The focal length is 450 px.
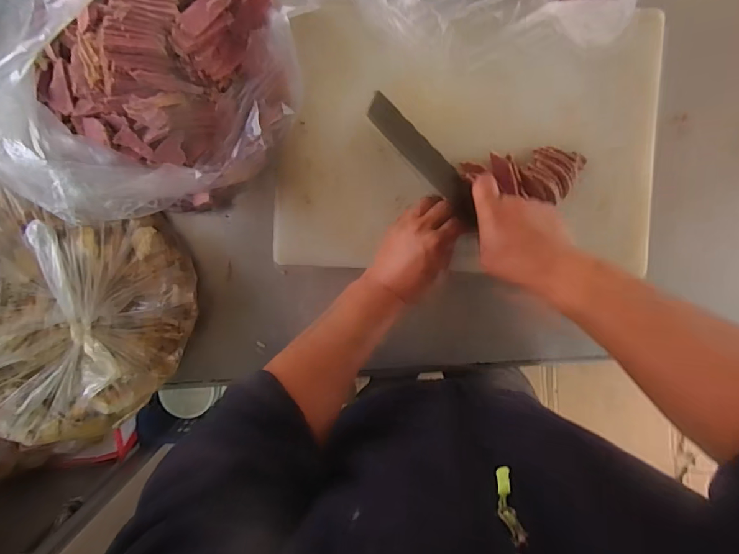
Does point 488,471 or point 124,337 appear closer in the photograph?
point 488,471

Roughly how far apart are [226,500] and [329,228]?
326mm

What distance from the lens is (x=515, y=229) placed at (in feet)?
1.412

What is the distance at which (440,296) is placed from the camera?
1.842 ft

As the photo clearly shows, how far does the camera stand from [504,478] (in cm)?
31.1

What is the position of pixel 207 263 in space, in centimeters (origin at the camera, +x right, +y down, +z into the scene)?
(-20.8, -1.7, 56.8)

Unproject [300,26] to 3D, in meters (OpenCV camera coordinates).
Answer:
(-0.075, -0.271, 0.486)

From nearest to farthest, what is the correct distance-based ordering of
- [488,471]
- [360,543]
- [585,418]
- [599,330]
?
1. [360,543]
2. [488,471]
3. [599,330]
4. [585,418]

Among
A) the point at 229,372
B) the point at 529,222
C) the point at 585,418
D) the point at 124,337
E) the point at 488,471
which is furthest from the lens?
the point at 585,418

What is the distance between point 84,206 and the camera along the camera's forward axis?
0.397 meters

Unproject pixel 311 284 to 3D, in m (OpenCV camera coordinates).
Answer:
(-0.072, 0.009, 0.557)

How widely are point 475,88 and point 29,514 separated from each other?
1.168 metres

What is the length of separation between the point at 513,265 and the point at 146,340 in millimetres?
398

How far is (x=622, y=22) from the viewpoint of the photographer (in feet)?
1.265

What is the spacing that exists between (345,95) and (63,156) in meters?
0.297

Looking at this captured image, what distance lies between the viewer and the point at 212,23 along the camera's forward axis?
0.449 metres

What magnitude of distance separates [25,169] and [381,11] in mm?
329

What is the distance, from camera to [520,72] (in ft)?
1.752

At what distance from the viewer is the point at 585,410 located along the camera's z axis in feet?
4.524

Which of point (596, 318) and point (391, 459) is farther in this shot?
point (596, 318)

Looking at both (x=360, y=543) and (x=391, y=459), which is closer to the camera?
(x=360, y=543)

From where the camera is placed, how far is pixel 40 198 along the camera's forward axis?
38.4 cm

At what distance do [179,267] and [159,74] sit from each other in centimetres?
20.5
